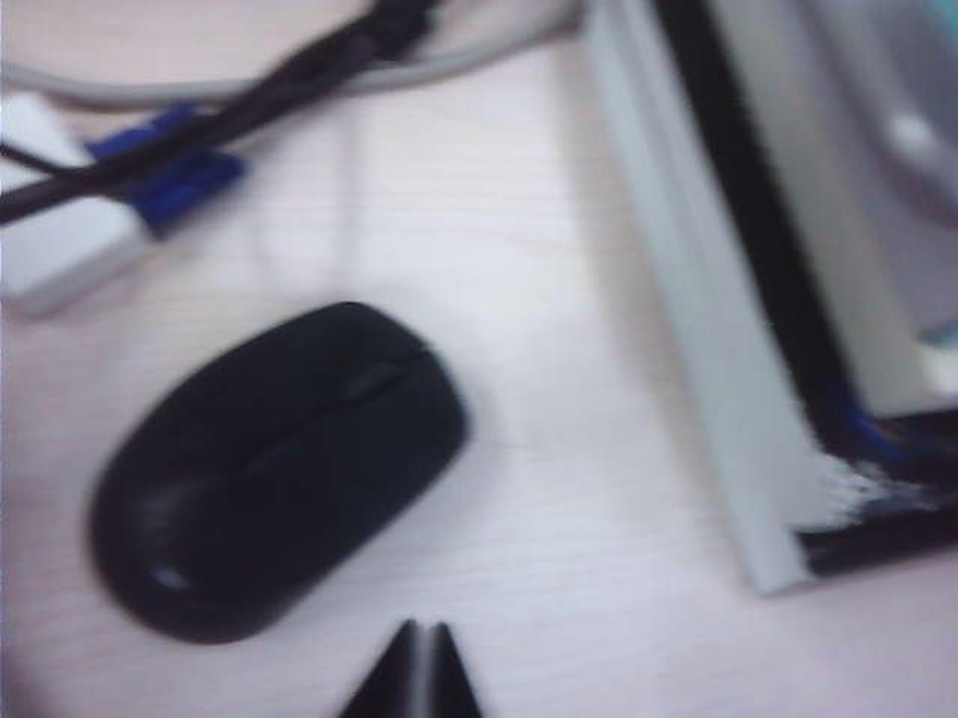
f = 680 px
The range from the camera to the mouse is 0.159 m.
From the image, the width of the mouse is estimated at 0.060 m.
